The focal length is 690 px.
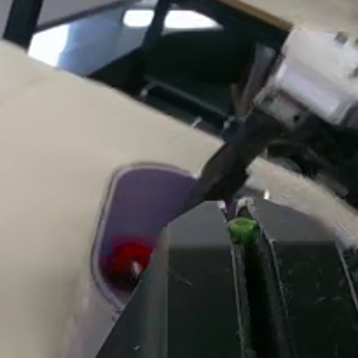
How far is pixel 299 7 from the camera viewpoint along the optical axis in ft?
4.131

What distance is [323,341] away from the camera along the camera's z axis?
0.211ft

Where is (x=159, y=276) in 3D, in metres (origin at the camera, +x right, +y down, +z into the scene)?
(-0.002, 0.010, 0.072)

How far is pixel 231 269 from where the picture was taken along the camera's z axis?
7.2cm

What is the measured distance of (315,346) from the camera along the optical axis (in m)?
0.064

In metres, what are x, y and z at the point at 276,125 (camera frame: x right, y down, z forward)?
(0.042, -0.024, 0.298)

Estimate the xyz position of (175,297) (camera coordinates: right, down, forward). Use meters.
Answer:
(0.000, 0.012, 0.068)

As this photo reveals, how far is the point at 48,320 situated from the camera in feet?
1.168

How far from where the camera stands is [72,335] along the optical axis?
0.302m

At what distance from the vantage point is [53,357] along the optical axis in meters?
0.336

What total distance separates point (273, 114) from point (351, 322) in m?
0.236

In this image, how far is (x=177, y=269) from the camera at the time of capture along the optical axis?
71 mm

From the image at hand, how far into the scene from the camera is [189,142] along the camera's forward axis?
2.038 feet
